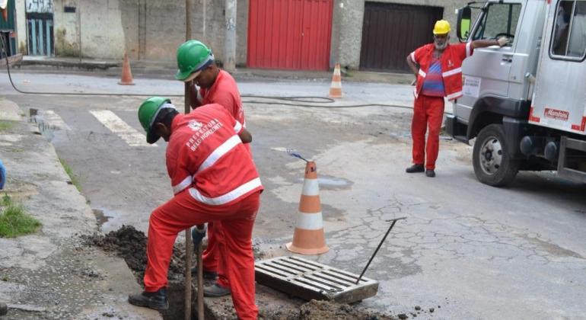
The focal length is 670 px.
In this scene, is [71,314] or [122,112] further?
[122,112]

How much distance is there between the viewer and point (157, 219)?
3994 millimetres

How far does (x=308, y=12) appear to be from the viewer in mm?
22578

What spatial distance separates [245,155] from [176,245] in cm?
194

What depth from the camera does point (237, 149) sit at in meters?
3.93

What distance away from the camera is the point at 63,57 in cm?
2066

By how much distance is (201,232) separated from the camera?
434cm

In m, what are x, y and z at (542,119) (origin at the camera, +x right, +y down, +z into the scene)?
(2.76, -0.45, 7.47)

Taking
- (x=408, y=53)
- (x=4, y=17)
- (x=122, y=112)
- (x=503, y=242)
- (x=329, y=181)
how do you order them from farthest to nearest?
(x=408, y=53)
(x=122, y=112)
(x=4, y=17)
(x=329, y=181)
(x=503, y=242)

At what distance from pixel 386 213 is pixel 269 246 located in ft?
5.24

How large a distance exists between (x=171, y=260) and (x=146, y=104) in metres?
1.62

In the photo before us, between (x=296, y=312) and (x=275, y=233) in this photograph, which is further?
(x=275, y=233)

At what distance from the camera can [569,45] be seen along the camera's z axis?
7.21 meters

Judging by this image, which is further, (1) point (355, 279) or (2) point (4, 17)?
(2) point (4, 17)

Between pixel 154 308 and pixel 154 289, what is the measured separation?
119mm

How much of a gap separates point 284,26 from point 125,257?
59.2 feet

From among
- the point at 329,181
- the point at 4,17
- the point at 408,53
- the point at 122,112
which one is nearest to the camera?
the point at 329,181

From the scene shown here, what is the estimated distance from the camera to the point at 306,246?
5719 mm

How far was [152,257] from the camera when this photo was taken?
13.2 feet

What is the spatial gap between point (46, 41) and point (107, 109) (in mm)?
9636

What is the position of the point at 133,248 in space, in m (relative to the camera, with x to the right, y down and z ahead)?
(-1.25, 0.69, 5.29)

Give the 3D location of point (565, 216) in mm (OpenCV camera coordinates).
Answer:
(2895, 594, 7156)

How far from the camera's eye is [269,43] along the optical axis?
2255cm
